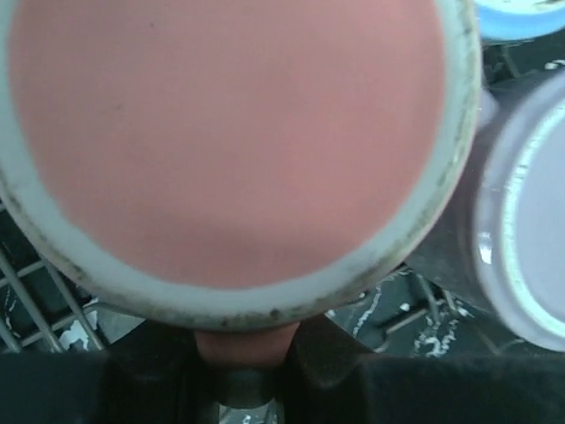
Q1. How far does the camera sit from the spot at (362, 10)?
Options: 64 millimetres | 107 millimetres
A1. 64 millimetres

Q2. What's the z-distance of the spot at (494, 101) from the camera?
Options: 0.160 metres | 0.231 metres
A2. 0.160 metres

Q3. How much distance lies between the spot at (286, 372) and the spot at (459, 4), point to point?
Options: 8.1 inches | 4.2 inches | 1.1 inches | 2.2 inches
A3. 2.2 inches

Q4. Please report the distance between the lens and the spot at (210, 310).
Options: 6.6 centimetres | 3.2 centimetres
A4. 6.6 centimetres

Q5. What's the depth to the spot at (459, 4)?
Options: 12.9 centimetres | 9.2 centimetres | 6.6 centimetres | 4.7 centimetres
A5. 6.6 centimetres

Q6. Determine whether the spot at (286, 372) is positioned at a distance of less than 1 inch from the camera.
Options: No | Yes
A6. No

